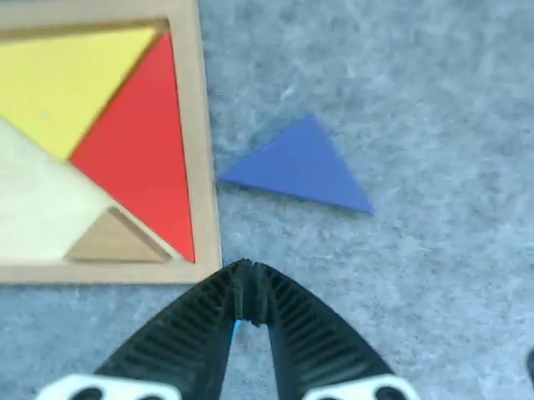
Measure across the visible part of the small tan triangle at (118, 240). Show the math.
Real size ≈ 2.3 cm
Edges: (118, 210), (118, 261)
Apparent size = 261 − 210 = 51 px
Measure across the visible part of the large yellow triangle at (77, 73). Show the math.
Real size ≈ 3.7 cm
Edges: (31, 39), (110, 97)
Apparent size = √((110 − 31)² + (97 − 39)²) = 98 px
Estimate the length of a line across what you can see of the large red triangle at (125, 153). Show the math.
Real size ≈ 4.7 cm
Edges: (70, 160), (183, 147)
Apparent size = √((183 − 70)² + (160 − 147)²) = 114 px
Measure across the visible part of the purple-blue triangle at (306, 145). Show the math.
Real size ≈ 3.2 cm
Edges: (295, 196), (313, 116)
Apparent size = √((313 − 295)² + (196 − 116)²) = 82 px
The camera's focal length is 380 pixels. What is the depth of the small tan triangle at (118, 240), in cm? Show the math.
Depth = focal length × real size ÷ apparent size = 380 × 2.3 ÷ 51 = 17.1 cm
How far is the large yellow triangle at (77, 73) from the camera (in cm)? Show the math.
Depth = focal length × real size ÷ apparent size = 380 × 3.7 ÷ 98 = 14.3 cm
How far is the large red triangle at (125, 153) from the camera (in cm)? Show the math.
Depth = focal length × real size ÷ apparent size = 380 × 4.7 ÷ 114 = 15.7 cm
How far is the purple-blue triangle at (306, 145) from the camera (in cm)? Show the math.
Depth = focal length × real size ÷ apparent size = 380 × 3.2 ÷ 82 = 14.8 cm
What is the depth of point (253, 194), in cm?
16.5
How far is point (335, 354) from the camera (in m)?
0.087
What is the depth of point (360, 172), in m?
0.159
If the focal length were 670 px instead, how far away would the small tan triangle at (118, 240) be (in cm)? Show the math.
Depth = focal length × real size ÷ apparent size = 670 × 2.3 ÷ 51 = 30.2 cm
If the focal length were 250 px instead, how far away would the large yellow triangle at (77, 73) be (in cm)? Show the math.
Depth = focal length × real size ÷ apparent size = 250 × 3.7 ÷ 98 = 9.4 cm
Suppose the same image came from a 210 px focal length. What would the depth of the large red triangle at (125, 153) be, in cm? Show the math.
Depth = focal length × real size ÷ apparent size = 210 × 4.7 ÷ 114 = 8.7 cm
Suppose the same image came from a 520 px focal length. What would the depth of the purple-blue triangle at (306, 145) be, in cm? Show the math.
Depth = focal length × real size ÷ apparent size = 520 × 3.2 ÷ 82 = 20.3 cm
